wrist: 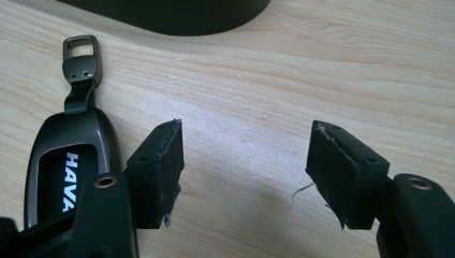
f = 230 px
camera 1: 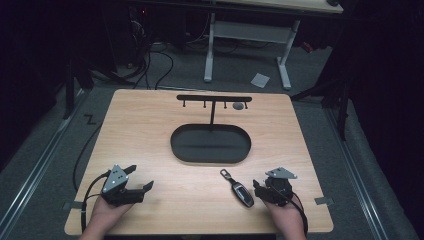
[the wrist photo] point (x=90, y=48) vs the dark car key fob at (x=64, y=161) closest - the dark car key fob at (x=64, y=161)
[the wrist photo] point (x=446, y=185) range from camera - 13 cm
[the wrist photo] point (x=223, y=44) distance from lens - 16 cm
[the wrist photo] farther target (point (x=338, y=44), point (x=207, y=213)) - point (x=338, y=44)
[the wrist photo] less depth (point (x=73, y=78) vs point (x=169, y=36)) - point (x=73, y=78)
